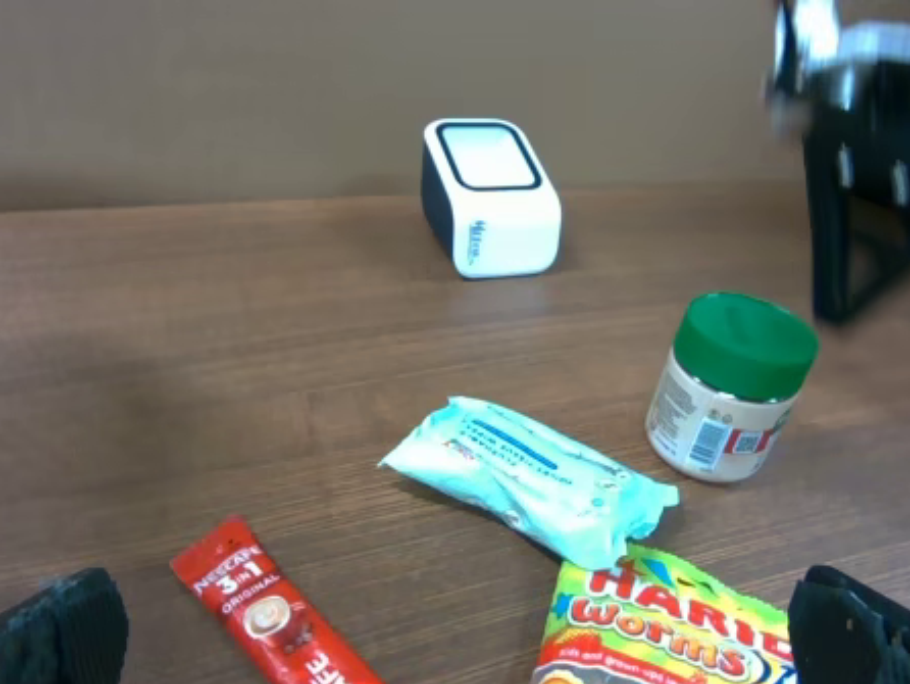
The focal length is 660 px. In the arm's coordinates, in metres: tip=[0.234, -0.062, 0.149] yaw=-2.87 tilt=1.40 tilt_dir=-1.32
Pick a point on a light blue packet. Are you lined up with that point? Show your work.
Light blue packet: at (492, 458)
Going straight down, the gripper lands: below the picture
Offset right in the picture ≈ 0.030 m
Offset up in the picture ≈ 0.178 m
Picture right, in the arm's axes = (cos(yaw), sin(yaw)) = (cos(-2.87), sin(-2.87)) = (-0.963, -0.268)
Picture up, in the arm's axes = (-sin(yaw), cos(yaw)) = (0.268, -0.963)
Move = offset right × picture right + offset up × picture up = 0.030 × (-0.963, -0.268) + 0.178 × (0.268, -0.963) = (0.019, -0.179) m
Goal = tip + move = (0.234, -0.062) + (0.019, -0.179) = (0.253, -0.241) m
Length of the move = √(0.019² + (-0.179)²) = 0.180 m
Lined up (within 0.02 m)? 0.180 ≥ 0.02, so no
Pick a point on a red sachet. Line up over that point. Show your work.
Red sachet: at (321, 674)
Going straight down, the gripper lands: below the picture
Offset right in the picture ≈ -0.036 m
Offset up in the picture ≈ 0.073 m
Picture right, in the arm's axes = (cos(yaw), sin(yaw)) = (cos(-2.87), sin(-2.87)) = (-0.963, -0.268)
Picture up, in the arm's axes = (-sin(yaw), cos(yaw)) = (0.268, -0.963)
Move = offset right × picture right + offset up × picture up = -0.036 × (-0.963, -0.268) + 0.073 × (0.268, -0.963) = (0.054, -0.061) m
Goal = tip + move = (0.234, -0.062) + (0.054, -0.061) = (0.288, -0.123) m
Length of the move = √(0.054² + (-0.061)²) = 0.081 m
Lined up already (within 0.02 m)? 0.081 ≥ 0.02, so no
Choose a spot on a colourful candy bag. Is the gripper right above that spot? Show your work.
Colourful candy bag: at (664, 662)
Going straight down, the gripper lands: below the picture
Offset right in the picture ≈ 0.088 m
Offset up in the picture ≈ 0.074 m
Picture right, in the arm's axes = (cos(yaw), sin(yaw)) = (cos(-2.87), sin(-2.87)) = (-0.963, -0.268)
Picture up, in the arm's axes = (-sin(yaw), cos(yaw)) = (0.268, -0.963)
Move = offset right × picture right + offset up × picture up = 0.088 × (-0.963, -0.268) + 0.074 × (0.268, -0.963) = (-0.065, -0.095) m
Goal = tip + move = (0.234, -0.062) + (-0.065, -0.095) = (0.169, -0.157) m
Length of the move = √((-0.065)² + (-0.095)²) = 0.115 m
Lined up (within 0.02 m)? 0.115 ≥ 0.02, so no
